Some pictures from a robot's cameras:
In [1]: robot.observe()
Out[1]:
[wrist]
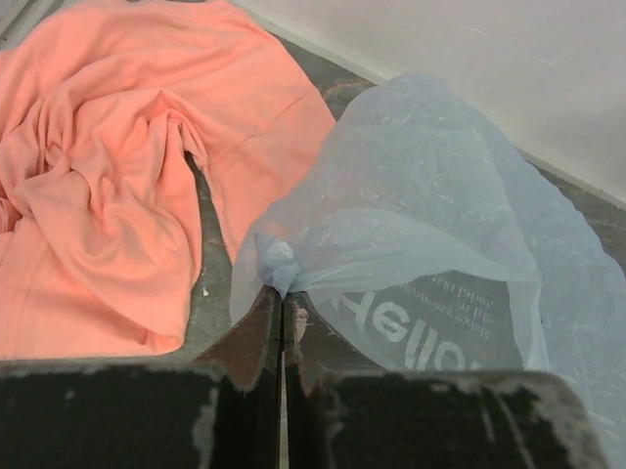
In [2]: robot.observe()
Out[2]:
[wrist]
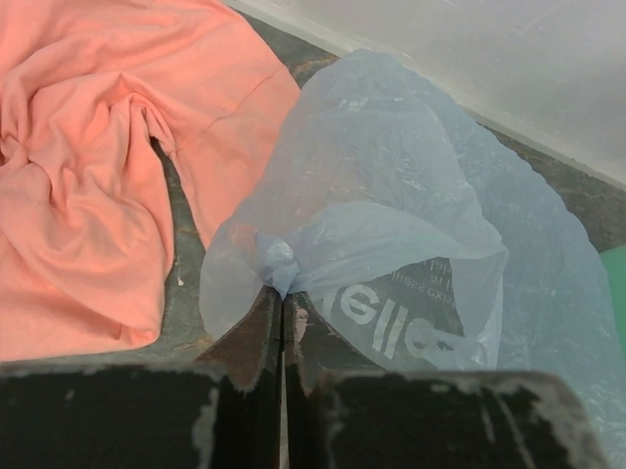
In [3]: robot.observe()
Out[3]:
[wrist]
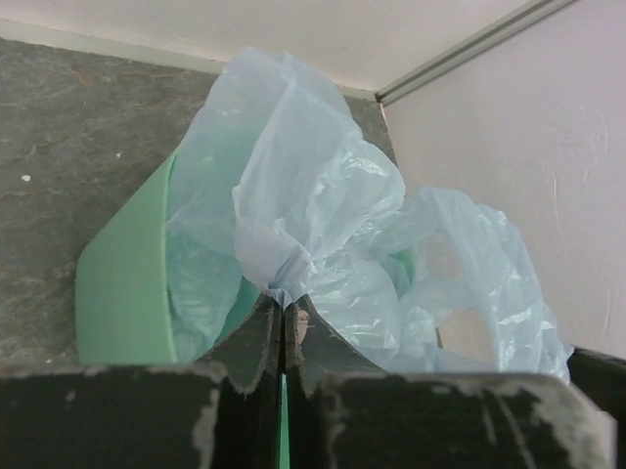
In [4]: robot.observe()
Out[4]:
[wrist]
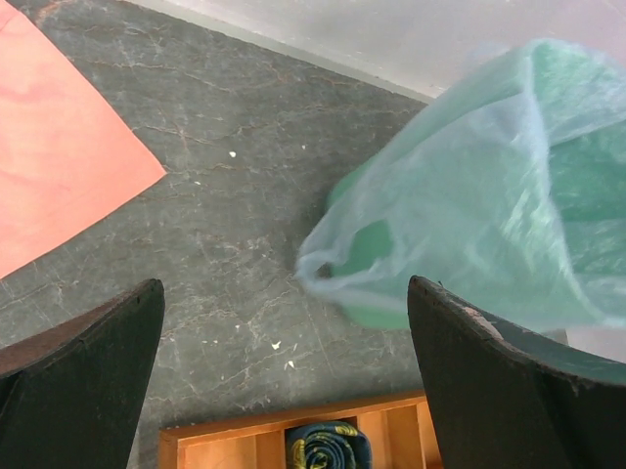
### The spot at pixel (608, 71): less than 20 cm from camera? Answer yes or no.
No.

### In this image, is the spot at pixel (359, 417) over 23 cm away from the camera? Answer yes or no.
Yes.

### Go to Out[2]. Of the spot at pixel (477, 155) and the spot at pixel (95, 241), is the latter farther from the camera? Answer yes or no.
No.

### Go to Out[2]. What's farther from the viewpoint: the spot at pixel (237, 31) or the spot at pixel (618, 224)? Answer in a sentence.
Measured from the camera, the farther of the spot at pixel (237, 31) and the spot at pixel (618, 224) is the spot at pixel (618, 224).

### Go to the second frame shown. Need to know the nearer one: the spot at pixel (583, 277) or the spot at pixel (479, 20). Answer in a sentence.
Comparing the spot at pixel (583, 277) and the spot at pixel (479, 20), the smaller distance from the camera belongs to the spot at pixel (583, 277).

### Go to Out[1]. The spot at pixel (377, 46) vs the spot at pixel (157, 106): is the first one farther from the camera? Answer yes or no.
Yes.

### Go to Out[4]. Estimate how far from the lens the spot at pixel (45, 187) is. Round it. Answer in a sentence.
The image puts the spot at pixel (45, 187) at a depth of 33 cm.

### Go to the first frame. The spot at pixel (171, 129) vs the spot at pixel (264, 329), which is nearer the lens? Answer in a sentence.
Between the spot at pixel (171, 129) and the spot at pixel (264, 329), the lens is nearest to the spot at pixel (264, 329).

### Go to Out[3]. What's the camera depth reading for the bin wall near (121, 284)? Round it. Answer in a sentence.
The z-distance from the camera to the bin wall near (121, 284) is 27 cm.

